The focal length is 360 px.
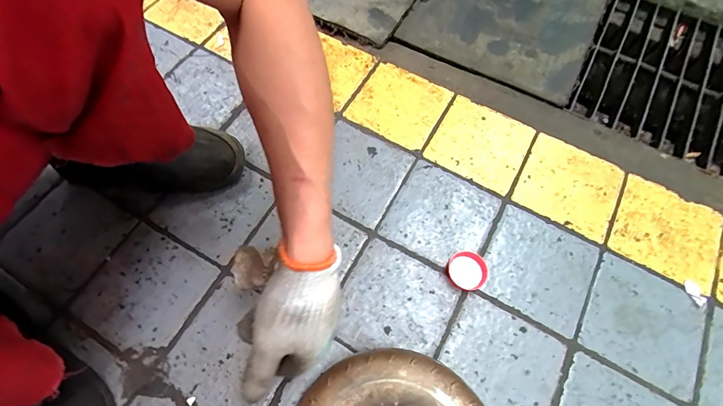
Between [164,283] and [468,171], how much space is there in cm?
48.5

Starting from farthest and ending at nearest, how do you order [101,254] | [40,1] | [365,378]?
[101,254], [365,378], [40,1]

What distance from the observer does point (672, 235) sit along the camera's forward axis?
54.6cm

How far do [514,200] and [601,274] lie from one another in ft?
0.522

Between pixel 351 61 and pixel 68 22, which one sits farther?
pixel 351 61

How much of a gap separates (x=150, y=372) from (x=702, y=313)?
2.445 feet

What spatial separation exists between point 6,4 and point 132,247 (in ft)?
1.333

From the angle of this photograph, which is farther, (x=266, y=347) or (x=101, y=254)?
(x=101, y=254)

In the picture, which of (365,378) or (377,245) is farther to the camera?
(377,245)

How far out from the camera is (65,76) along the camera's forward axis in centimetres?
24.4

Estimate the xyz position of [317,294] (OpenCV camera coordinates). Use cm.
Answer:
(-3.9, 8.1, 31.5)

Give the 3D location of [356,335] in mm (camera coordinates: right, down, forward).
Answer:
(-7, 177, 482)

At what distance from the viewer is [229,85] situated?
64.2 cm

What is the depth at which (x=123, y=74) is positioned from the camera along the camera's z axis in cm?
27.3

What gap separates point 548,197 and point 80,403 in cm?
67.3

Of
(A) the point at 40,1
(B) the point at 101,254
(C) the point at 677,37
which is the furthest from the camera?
(C) the point at 677,37

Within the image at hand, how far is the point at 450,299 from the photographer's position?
500 millimetres

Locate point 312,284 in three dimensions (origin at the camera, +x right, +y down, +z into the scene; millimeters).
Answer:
(-42, 70, 309)

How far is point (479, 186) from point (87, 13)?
51.0 cm

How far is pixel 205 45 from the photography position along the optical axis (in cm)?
68.2

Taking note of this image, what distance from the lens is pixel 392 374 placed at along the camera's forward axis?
388mm

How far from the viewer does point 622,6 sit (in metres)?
0.828

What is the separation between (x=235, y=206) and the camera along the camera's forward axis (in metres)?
0.551
